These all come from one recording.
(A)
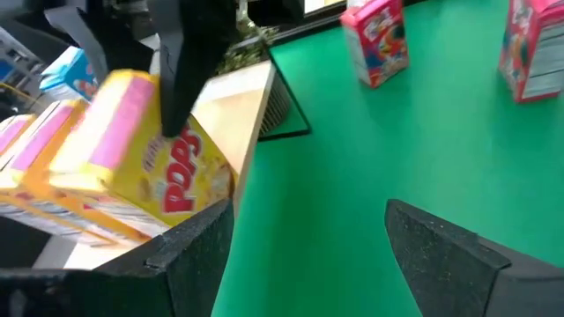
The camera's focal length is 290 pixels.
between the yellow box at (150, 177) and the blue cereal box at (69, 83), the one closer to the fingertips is the yellow box.
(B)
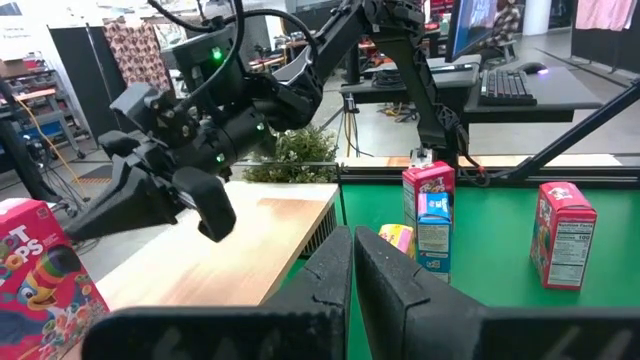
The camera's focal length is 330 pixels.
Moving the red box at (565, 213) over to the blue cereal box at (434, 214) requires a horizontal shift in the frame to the left.
